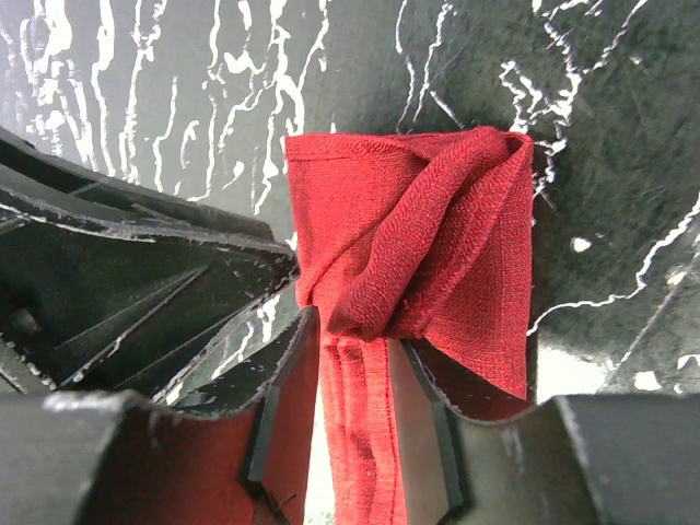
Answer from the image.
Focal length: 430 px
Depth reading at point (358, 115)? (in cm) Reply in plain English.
Roughly 17 centimeters from the viewpoint.
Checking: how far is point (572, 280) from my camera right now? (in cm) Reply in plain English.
Close to 14 centimeters.
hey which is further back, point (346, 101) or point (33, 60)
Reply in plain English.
That would be point (33, 60).
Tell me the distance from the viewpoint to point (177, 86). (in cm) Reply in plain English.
Around 22 centimeters.
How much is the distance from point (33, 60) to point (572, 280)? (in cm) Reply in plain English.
I get 36 centimeters.
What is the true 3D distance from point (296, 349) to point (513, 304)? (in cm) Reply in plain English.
Around 7 centimeters, point to point.
